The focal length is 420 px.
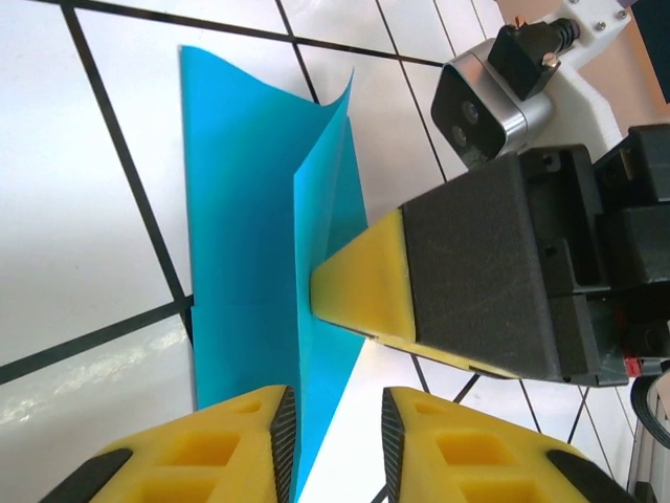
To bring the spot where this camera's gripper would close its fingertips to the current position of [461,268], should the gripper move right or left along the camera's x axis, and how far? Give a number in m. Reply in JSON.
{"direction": "right", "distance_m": 0.031}

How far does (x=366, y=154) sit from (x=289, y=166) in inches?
2.30

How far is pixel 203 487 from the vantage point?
58mm

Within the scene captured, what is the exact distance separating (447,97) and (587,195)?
8.2 centimetres

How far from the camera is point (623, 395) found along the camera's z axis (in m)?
0.44

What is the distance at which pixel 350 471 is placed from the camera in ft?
0.52

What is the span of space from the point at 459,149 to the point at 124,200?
0.452 feet

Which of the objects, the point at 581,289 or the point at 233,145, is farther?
the point at 233,145

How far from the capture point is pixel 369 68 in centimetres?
24.2

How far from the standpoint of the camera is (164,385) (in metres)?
0.12

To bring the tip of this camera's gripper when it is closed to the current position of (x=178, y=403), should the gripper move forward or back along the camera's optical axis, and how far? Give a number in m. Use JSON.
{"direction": "forward", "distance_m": 0.026}

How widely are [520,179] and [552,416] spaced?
260 millimetres

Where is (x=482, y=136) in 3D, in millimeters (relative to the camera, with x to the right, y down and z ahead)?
(60, -47, 165)

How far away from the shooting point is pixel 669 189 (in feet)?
0.33

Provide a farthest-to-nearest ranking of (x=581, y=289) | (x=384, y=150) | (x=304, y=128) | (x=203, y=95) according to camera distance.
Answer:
(x=384, y=150) > (x=304, y=128) > (x=203, y=95) > (x=581, y=289)

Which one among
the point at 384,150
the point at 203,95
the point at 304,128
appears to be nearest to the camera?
the point at 203,95

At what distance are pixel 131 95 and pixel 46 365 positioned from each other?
8.5 cm

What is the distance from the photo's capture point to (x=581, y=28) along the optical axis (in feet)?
0.49

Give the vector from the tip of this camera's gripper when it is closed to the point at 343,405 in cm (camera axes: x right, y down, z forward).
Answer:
(0.3, 2.5, 6.9)

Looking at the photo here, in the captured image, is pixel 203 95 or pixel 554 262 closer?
pixel 554 262

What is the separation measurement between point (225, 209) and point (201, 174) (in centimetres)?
1.4

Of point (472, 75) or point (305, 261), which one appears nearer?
point (305, 261)

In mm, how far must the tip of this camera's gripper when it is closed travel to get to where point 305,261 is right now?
51

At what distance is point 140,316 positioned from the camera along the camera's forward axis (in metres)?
0.12

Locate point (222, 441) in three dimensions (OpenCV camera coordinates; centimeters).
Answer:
(-1.9, 3.3, 7.1)

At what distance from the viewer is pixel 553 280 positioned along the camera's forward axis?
106mm

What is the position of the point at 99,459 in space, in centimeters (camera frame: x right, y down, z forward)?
(-3.5, 3.1, 6.2)
